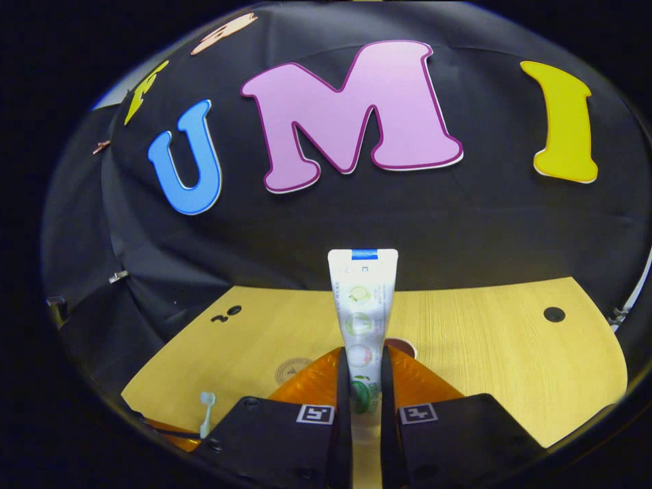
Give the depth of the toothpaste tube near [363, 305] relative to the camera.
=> about 107 mm
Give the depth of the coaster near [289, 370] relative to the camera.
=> about 355 mm
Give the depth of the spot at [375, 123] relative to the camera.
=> about 292 mm
